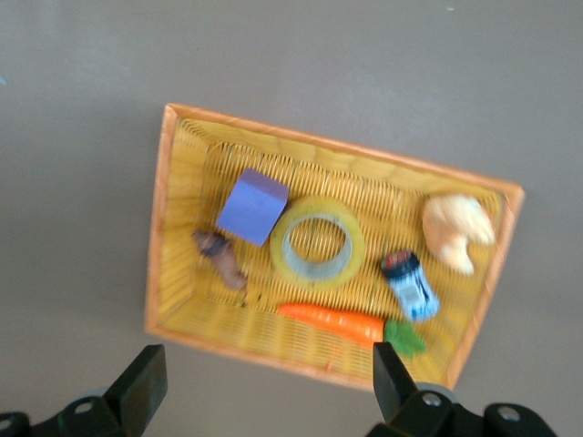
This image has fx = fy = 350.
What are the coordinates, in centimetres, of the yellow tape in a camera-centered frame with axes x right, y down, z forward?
4.6, 6.6, 43.4
